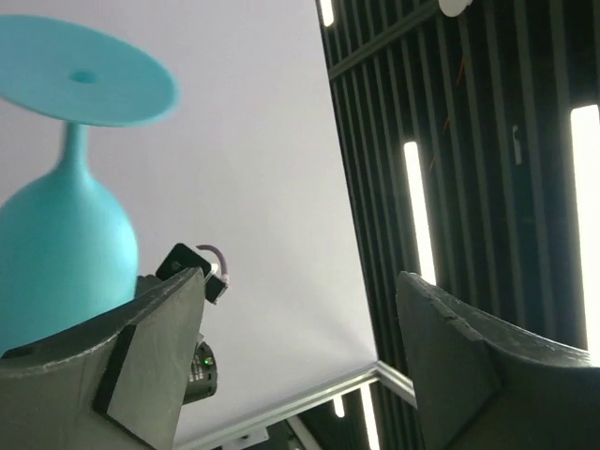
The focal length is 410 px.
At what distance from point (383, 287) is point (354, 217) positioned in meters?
0.602

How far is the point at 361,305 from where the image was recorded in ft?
3.269

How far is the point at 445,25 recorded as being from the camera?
6.516 feet

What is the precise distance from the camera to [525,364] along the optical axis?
0.062 m

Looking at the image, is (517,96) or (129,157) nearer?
(129,157)

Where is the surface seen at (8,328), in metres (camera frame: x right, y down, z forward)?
(-0.149, 0.053, 0.207)

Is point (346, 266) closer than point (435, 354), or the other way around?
point (435, 354)

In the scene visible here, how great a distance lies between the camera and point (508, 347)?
0.074 metres

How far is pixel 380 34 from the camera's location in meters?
2.501

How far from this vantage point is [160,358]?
0.105 metres

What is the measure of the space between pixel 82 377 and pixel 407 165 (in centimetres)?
253.9

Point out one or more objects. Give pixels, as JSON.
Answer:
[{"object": "glass", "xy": [58, 262]}]

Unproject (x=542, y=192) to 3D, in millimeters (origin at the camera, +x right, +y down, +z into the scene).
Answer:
(1016, -135, 1672)

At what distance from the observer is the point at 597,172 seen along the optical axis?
4.758 ft

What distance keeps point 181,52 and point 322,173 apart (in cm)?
39.2

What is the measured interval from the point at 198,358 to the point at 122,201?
48.7 centimetres

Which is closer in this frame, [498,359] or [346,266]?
[498,359]

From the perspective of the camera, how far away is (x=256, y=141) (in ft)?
2.883
